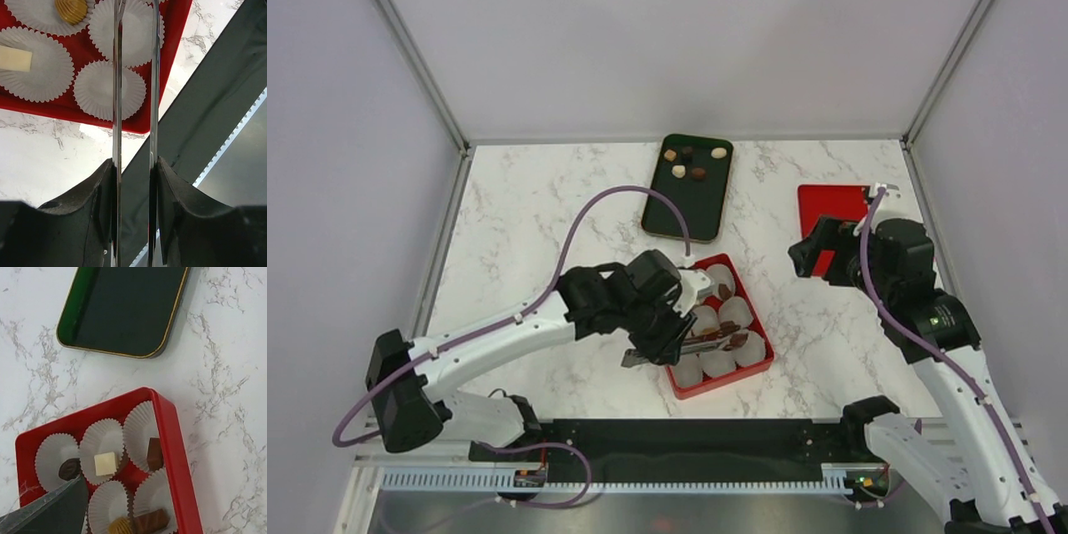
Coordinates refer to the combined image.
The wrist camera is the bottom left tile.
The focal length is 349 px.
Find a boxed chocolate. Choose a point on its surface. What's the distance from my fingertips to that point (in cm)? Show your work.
Where the fingertips would meet: at (180, 488), depth ≈ 14.9 cm
Boxed chocolate: at (106, 464), depth ≈ 43.4 cm
Forward = object depth - fingertip depth = 43.4 - 14.9 = 28.5 cm
Right of the fingertips ≈ -9.7 cm
Down from the fingertips ≈ 1.1 cm
Straight-line distance = √(forward² + right² + down²) = √(28.5² + (-9.7)² + 1.1²) = 30.1 cm
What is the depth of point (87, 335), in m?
0.508
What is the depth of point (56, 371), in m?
0.521
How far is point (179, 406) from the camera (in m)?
0.436
